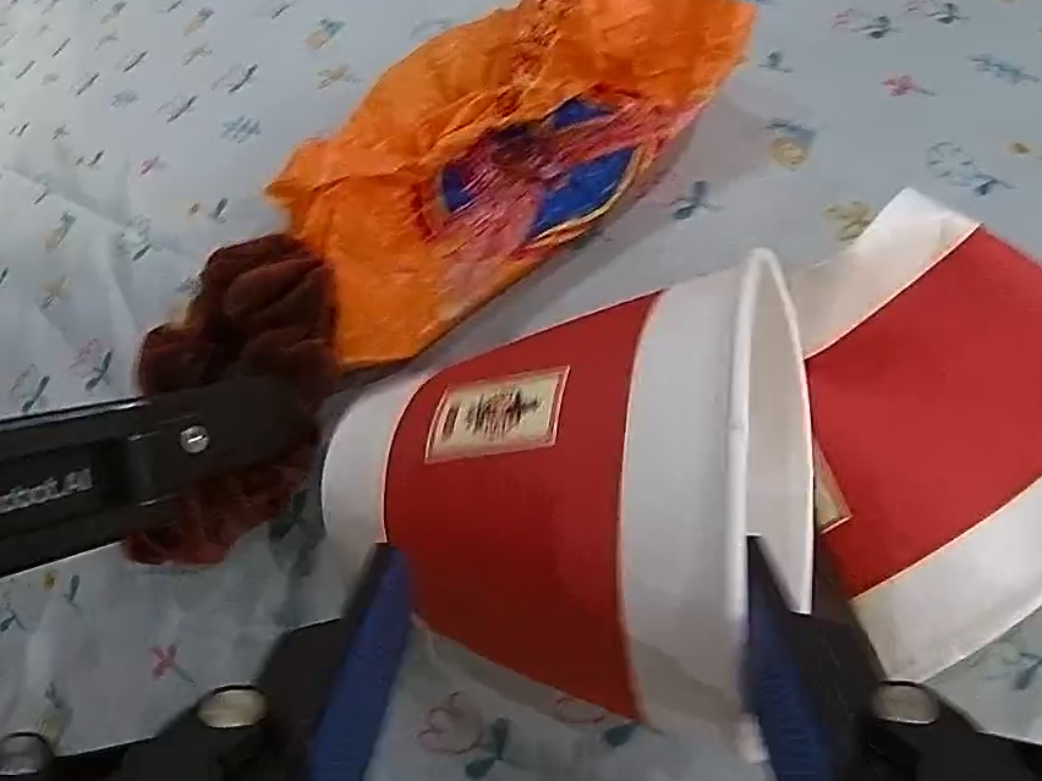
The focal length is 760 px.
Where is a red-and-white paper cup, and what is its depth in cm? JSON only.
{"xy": [568, 488], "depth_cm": 11.2}
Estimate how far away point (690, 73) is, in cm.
20.4
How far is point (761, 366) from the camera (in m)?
0.127
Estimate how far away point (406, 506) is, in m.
0.129
